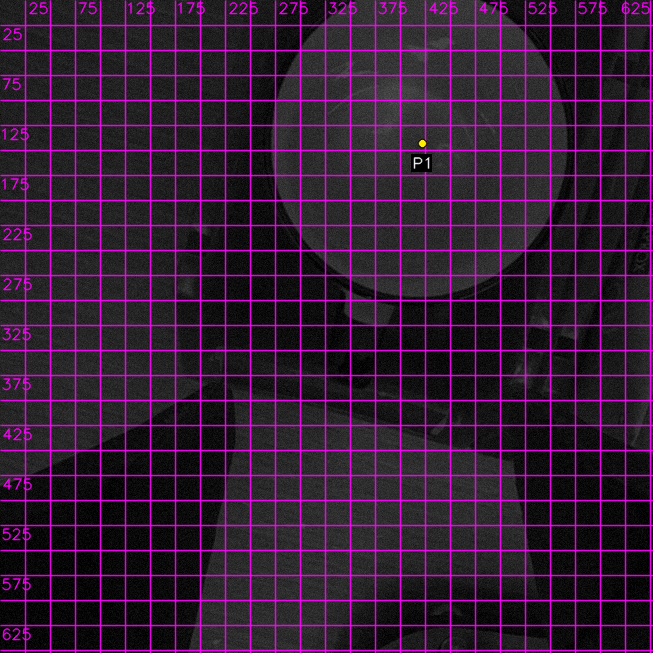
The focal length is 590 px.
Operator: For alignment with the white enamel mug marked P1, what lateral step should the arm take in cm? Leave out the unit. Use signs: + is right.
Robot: +1.4
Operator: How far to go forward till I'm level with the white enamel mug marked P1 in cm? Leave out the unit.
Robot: 6.1
